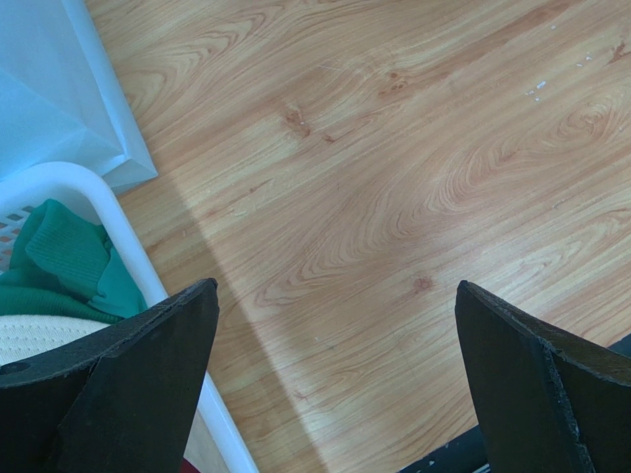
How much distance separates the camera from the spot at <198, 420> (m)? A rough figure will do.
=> 0.24 m.
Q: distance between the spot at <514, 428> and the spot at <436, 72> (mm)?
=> 327 mm.
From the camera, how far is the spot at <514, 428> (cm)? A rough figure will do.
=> 10 cm.
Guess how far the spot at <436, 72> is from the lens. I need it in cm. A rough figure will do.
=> 36 cm.
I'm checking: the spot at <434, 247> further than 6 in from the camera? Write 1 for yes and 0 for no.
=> 1
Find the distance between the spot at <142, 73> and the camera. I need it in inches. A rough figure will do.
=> 15 in.
